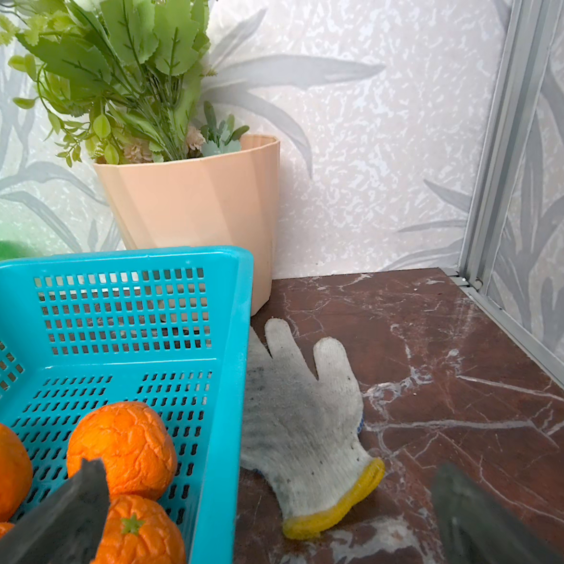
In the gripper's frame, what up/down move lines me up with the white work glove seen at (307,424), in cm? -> Move 11.7cm down.
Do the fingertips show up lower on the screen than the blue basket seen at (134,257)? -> Yes.
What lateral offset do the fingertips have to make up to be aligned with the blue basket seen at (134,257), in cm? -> I'd say 11.9cm left.
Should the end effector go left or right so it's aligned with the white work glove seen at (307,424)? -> Easy: right.
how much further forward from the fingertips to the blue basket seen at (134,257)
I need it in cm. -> Estimated 20.7cm.
